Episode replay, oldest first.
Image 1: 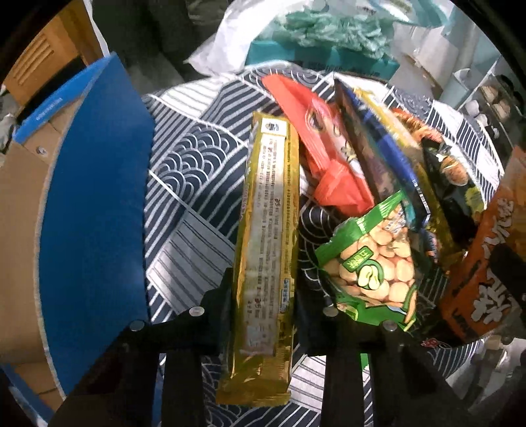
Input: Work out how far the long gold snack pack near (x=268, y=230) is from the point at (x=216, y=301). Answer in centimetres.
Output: about 4.5 cm
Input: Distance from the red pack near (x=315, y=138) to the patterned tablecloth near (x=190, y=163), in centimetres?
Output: about 9.8 cm
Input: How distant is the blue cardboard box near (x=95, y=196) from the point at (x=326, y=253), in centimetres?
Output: about 15.4 cm
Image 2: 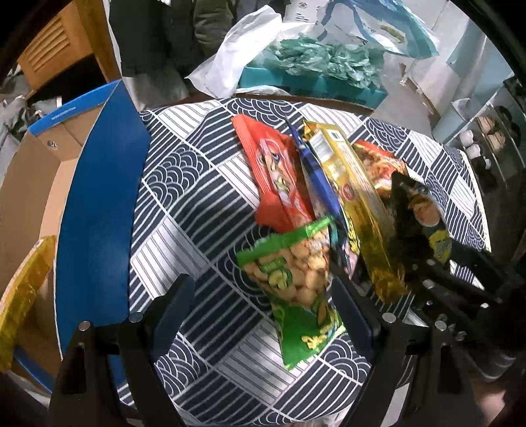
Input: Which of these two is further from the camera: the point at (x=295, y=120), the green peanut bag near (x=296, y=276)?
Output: the point at (x=295, y=120)
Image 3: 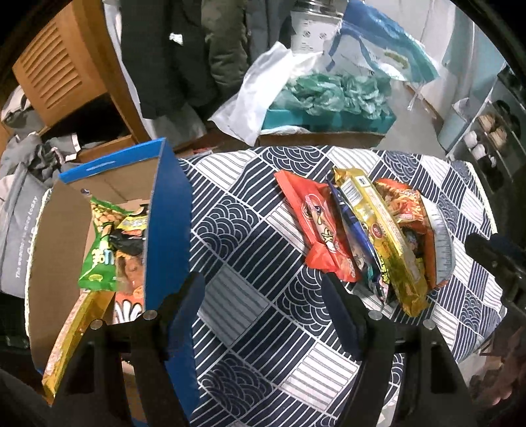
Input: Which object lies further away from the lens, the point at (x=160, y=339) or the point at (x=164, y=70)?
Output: the point at (x=164, y=70)
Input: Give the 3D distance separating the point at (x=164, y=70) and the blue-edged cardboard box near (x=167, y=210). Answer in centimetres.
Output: about 38.1 cm
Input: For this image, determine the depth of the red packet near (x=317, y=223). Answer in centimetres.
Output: about 20.3 cm
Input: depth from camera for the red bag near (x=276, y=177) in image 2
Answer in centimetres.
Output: about 16.5 cm
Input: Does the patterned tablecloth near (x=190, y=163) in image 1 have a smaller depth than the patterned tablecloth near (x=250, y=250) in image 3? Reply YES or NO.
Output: YES
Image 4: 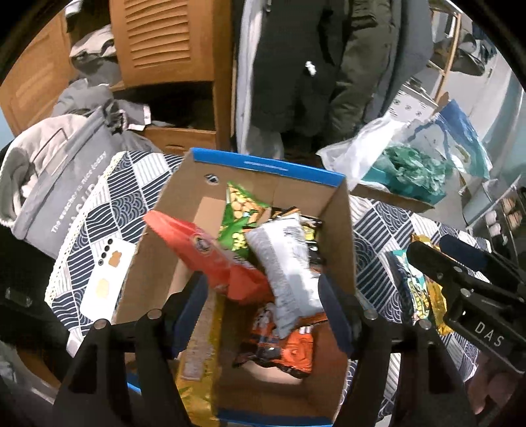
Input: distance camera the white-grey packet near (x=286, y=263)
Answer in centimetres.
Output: about 17.3 cm
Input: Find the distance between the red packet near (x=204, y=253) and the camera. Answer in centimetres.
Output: about 17.9 cm
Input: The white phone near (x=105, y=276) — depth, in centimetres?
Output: about 25.7 cm
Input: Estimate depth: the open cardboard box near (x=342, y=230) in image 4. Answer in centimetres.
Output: about 23.9 cm
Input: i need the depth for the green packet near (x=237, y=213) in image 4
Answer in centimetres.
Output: about 28.1 cm
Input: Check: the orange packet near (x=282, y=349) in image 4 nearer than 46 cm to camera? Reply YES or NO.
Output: YES
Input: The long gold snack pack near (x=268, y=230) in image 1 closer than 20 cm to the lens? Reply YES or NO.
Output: YES
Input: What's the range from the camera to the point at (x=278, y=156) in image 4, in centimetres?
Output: about 78.9 cm
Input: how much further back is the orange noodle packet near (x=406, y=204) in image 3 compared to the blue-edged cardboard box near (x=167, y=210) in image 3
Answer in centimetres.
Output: about 3.3 cm
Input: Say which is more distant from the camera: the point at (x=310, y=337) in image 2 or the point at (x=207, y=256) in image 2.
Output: the point at (x=207, y=256) in image 2
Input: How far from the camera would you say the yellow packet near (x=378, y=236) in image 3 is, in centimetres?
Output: about 21.4 cm
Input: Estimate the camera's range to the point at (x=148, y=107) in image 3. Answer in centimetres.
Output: about 38.0 cm
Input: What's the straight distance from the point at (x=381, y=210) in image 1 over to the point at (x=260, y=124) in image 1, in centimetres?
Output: about 9.5 cm
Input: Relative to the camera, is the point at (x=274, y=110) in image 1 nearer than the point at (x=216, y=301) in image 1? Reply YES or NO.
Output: NO
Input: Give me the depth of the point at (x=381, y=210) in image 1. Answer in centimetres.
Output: about 10.1 cm
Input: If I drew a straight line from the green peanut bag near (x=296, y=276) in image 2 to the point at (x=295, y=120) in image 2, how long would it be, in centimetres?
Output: about 20.8 cm
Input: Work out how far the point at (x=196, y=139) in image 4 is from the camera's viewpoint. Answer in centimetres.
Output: about 70.3 cm
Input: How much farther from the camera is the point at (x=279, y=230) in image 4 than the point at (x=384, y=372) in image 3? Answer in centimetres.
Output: 17.1 cm
